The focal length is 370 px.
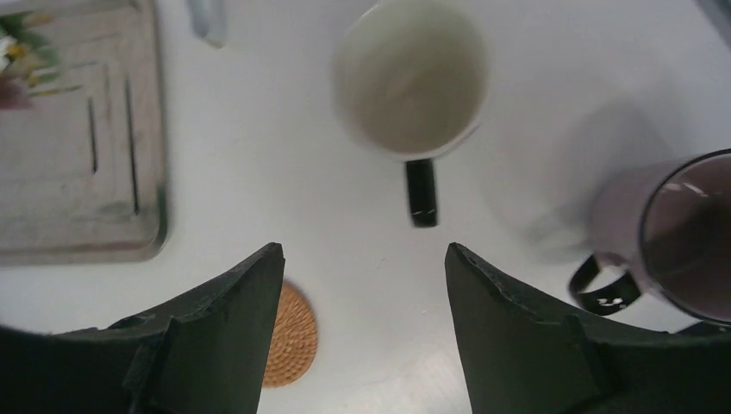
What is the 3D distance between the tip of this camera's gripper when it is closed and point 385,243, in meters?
0.151

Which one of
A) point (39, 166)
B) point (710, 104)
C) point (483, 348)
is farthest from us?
point (39, 166)

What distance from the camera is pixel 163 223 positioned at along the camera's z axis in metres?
0.338

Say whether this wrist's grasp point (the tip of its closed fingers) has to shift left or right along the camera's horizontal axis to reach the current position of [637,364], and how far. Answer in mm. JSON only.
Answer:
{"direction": "right", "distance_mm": 36}

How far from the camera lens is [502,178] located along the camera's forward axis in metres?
0.279

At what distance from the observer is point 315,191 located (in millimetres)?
309

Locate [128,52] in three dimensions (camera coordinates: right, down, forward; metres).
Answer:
(-0.221, -0.143, 0.339)

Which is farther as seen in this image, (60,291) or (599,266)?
(60,291)

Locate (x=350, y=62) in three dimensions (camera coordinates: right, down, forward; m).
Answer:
(-0.009, -0.074, 0.189)

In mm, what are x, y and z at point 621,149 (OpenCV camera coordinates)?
(180, -41, 261)

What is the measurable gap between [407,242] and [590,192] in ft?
0.453

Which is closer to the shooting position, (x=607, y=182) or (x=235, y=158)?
(x=607, y=182)

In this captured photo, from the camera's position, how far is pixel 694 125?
25.1cm

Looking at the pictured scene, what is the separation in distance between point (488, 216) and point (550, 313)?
8.22 inches

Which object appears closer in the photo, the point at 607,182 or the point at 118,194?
the point at 607,182

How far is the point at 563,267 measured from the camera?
0.894 ft

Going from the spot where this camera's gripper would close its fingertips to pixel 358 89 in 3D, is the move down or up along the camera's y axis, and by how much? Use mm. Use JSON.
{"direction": "up", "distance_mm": 80}

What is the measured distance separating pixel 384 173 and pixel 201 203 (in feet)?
0.548

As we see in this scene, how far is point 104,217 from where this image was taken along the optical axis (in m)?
0.352

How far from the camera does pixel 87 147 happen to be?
0.353 m

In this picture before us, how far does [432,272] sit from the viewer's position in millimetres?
292

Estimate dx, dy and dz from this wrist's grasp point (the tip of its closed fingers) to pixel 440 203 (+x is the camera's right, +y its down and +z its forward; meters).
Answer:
(0.058, -0.020, 0.139)

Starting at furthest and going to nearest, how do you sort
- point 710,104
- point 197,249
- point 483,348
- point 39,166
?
point 39,166, point 197,249, point 710,104, point 483,348

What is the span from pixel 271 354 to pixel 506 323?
0.282m

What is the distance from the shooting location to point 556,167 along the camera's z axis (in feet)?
0.887

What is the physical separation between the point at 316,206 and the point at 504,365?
0.781ft

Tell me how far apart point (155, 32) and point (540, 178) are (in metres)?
0.352
